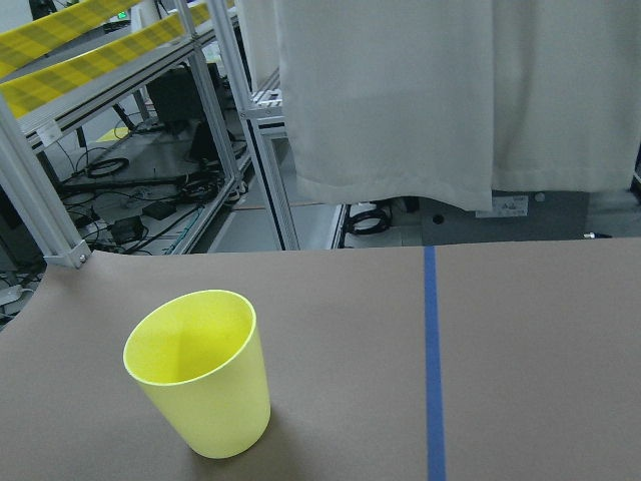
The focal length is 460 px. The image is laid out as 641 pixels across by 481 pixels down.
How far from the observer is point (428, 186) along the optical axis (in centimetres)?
103.3

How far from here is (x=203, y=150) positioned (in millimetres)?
2717

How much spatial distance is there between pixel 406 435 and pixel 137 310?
0.931 ft

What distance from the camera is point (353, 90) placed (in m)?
0.95

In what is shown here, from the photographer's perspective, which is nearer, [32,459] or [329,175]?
[32,459]

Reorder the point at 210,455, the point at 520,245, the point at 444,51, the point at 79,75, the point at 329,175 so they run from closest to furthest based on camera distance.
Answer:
1. the point at 210,455
2. the point at 520,245
3. the point at 444,51
4. the point at 329,175
5. the point at 79,75

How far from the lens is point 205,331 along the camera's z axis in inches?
12.26

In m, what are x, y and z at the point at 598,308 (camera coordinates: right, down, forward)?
(0.207, 0.049, 0.346)

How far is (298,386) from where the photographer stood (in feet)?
1.11

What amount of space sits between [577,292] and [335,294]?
0.643 ft

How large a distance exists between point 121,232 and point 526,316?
1.98 m

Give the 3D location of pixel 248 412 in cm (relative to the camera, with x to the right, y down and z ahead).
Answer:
(-4.4, 10.4, 28.4)

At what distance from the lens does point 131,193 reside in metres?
2.50

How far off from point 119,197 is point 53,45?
3.996ft

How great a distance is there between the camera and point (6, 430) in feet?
1.16

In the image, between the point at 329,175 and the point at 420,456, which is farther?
the point at 329,175

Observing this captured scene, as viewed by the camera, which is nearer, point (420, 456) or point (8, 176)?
point (420, 456)

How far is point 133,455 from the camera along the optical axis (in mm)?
314

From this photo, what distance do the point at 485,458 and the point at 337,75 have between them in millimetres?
817

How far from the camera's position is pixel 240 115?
1.03m

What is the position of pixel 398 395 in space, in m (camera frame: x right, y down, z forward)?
(0.053, 0.104, 0.316)

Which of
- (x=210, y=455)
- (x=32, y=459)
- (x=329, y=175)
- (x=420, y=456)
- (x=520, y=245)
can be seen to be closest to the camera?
(x=420, y=456)

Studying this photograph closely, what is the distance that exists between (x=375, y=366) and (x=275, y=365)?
0.252 feet
